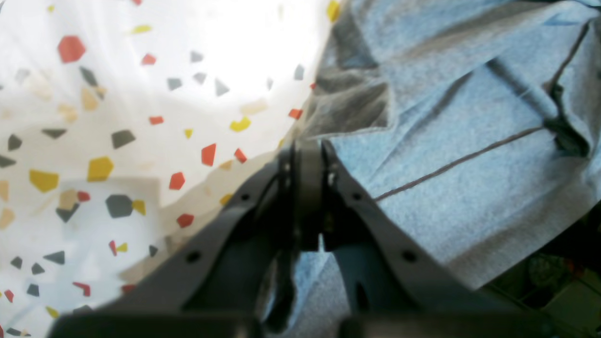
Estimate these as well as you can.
The distance from the camera to the point at (x=258, y=182) comes out to ten centimetres.
The direct distance between the point at (x=45, y=322) and the point at (x=258, y=182) works out to seventeen centimetres.
In the comparison between the point at (x=45, y=322) and the point at (x=544, y=132), the closer to the camera is the point at (x=45, y=322).
Of the point at (x=359, y=195) and the point at (x=530, y=235), the shallower in depth is the point at (x=359, y=195).
The depth of the point at (x=417, y=137) is twenty-two centimetres.
The distance of the point at (x=544, y=132) from the point at (x=530, y=235) is about eleven centimetres.
The distance between the lens and the point at (x=246, y=253) is eight centimetres.
